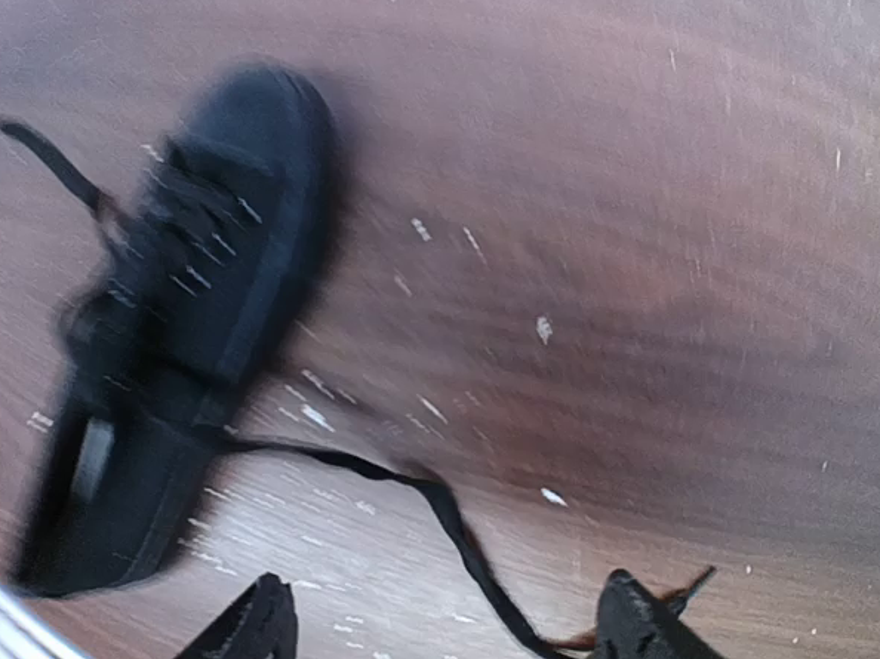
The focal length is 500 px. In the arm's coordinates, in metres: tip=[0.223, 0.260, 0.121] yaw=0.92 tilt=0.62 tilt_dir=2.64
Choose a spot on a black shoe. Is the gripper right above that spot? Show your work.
Black shoe: at (199, 298)
Going straight down, the gripper lands at: (471, 517)
Offset right in the picture: about -0.098 m
Offset up in the picture: about 0.085 m
Picture right, in the arm's axes = (cos(yaw), sin(yaw)) = (cos(0.92), sin(0.92)) = (0.606, 0.796)
Picture up, in the arm's axes = (-sin(yaw), cos(yaw)) = (-0.796, 0.606)
Move = offset right * picture right + offset up * picture up = -0.098 * (0.606, 0.796) + 0.085 * (-0.796, 0.606) = (-0.127, -0.026) m
Target = tip + move = (0.223, 0.260) + (-0.127, -0.026) = (0.096, 0.234) m
Distance to move = sqrt((-0.127)^2 + (-0.026)^2) = 0.130 m
Lined up (within 0.02 m)? 0.130 >= 0.02, so no
